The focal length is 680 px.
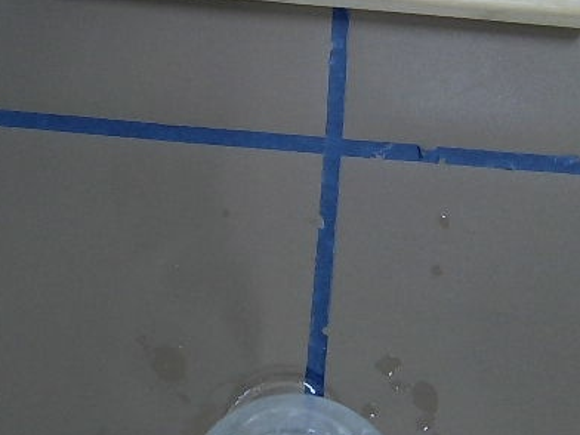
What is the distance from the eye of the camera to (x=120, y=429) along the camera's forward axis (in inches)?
14.35

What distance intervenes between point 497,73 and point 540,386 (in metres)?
0.18

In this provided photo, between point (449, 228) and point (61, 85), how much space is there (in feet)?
0.78

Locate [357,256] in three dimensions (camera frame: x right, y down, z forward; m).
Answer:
(0.037, 0.022, 0.382)

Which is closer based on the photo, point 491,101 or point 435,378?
point 435,378

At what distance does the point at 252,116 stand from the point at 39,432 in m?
0.21

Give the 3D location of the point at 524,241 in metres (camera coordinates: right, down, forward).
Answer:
(0.129, 0.013, 0.386)

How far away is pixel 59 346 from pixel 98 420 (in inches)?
1.77

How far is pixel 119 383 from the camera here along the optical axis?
1.207 ft

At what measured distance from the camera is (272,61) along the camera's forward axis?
0.40m

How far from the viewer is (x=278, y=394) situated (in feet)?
1.21

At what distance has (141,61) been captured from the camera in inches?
15.56

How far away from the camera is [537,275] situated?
0.38m

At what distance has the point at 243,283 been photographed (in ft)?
1.24

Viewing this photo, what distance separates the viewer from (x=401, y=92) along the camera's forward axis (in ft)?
1.30

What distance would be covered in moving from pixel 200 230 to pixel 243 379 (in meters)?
0.09

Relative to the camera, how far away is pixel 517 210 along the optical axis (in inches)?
15.28

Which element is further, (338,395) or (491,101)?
(491,101)

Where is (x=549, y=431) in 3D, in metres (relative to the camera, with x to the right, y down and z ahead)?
(0.137, 0.113, 0.371)

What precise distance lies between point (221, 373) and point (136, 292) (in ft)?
0.21
